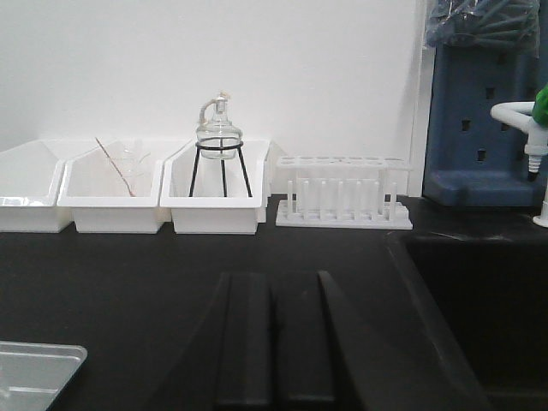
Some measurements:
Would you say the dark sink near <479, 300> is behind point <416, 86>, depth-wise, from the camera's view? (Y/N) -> N
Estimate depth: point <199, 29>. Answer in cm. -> roughly 77.2 centimeters
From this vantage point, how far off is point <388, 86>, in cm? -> roughly 78.2 centimeters
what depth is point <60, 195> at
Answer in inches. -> roughly 25.5 inches
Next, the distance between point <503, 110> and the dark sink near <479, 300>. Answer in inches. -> roughly 11.2 inches
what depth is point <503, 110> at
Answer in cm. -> roughly 58.1 centimeters
